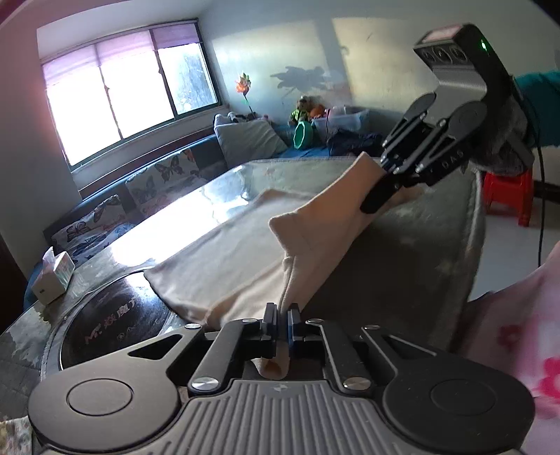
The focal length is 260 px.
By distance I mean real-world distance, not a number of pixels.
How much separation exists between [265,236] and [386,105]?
2020 mm

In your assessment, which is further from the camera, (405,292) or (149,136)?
(149,136)

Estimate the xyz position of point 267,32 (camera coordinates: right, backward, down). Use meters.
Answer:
(-0.142, -1.968, -2.168)

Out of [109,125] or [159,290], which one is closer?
[159,290]

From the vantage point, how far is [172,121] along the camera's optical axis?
260.8cm

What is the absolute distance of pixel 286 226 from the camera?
0.180 meters

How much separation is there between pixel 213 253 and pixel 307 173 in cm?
31.6

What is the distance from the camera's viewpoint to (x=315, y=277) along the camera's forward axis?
17.9 centimetres

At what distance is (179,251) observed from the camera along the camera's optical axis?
1.331ft

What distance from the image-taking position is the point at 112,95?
6.689ft

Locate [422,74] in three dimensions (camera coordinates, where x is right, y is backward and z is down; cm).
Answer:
(105.6, -141.3, -129.1)

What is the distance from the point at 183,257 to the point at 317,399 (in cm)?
36.6

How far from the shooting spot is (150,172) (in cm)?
175.9

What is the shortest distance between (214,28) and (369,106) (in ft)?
7.205

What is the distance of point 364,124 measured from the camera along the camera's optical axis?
1.836 m

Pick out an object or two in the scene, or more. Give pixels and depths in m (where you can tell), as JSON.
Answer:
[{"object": "quilted table", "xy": [403, 265], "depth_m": 0.249}, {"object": "beige garment", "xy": [228, 252], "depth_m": 0.358}, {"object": "red stool", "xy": [508, 195]}]

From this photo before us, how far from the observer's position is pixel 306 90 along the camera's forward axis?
2.176 metres
